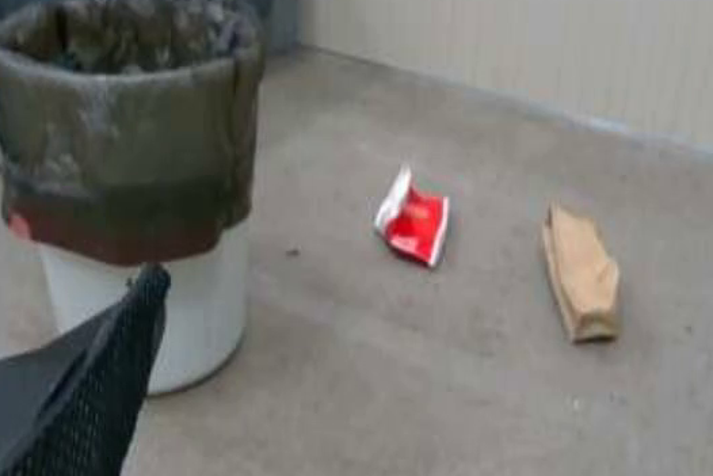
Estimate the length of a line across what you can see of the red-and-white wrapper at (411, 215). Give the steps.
Physical span ≈ 10.1 cm
Edge pixels: (383, 199), (445, 235)
Apparent span = √((445 − 383)² + (235 − 199)²) = 72 px
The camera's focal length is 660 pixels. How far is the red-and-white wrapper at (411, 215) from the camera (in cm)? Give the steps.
Depth = focal length × physical span / apparent span = 660 × 10.1 / 72 = 92.6 cm
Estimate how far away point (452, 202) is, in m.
1.11
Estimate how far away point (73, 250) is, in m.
0.59
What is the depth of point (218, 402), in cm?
70.3
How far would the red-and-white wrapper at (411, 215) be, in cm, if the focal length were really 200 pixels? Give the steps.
Depth = focal length × physical span / apparent span = 200 × 10.1 / 72 = 28.1 cm
